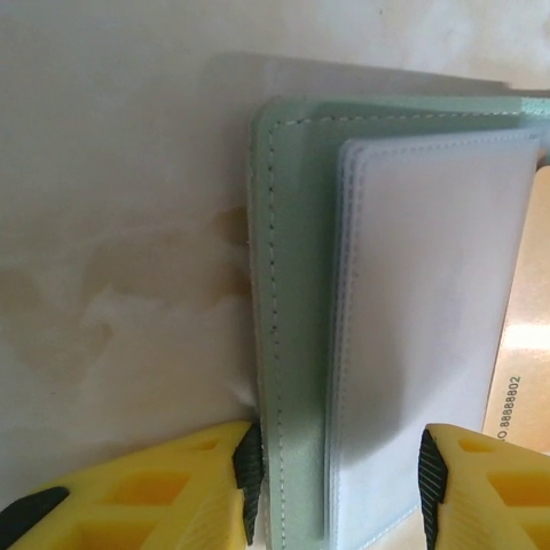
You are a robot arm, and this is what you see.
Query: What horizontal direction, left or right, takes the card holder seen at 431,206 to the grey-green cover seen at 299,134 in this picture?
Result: left
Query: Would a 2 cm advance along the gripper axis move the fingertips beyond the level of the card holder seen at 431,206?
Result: yes
